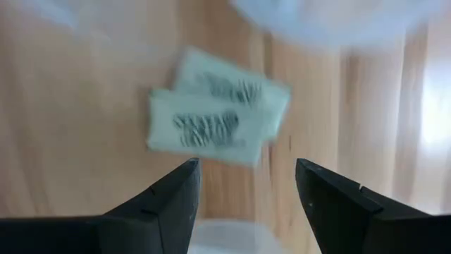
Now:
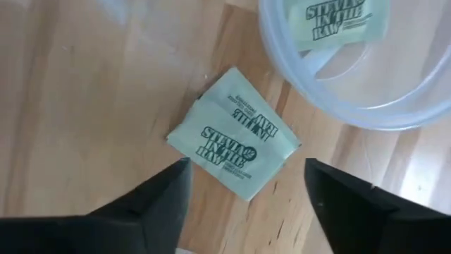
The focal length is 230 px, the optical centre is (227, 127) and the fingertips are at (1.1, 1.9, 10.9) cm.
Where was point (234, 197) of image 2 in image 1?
[241, 167]
